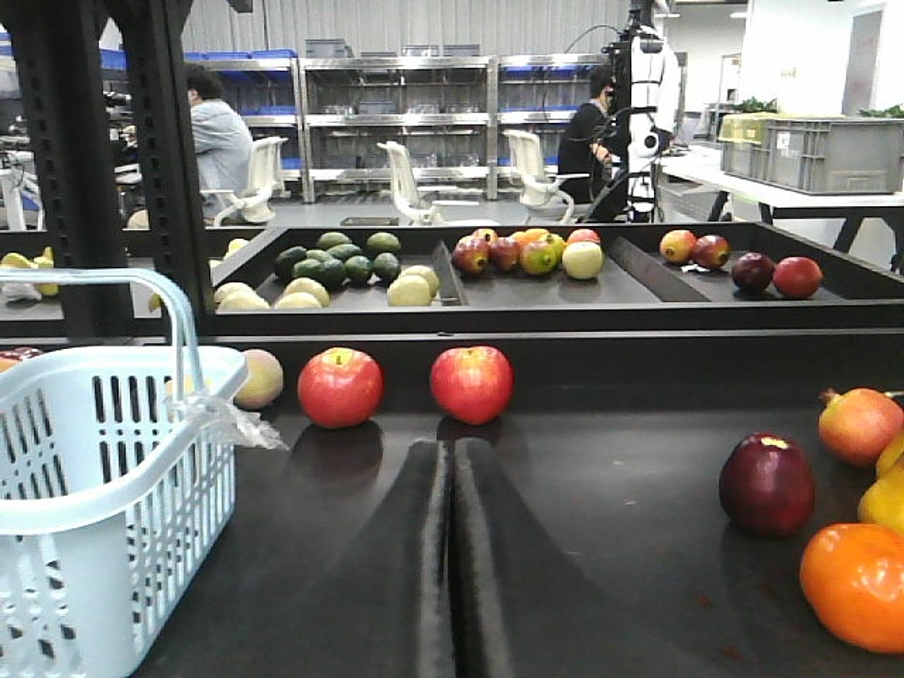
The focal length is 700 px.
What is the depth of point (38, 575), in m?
0.40
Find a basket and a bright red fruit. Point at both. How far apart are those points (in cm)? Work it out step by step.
Basket: at (99, 495), depth ≈ 39.2 cm
Bright red fruit: at (341, 386), depth ≈ 77.9 cm
Gap in the image plane ≈ 7.7 cm
Depth gap = 77.9 - 39.2 = 38.7 cm
Distance = √(gap in the image plane² + depth gap²) = √(7.7² + 38.7²) = 39.5 cm
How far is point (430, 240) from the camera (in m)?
1.68
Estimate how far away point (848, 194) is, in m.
2.08
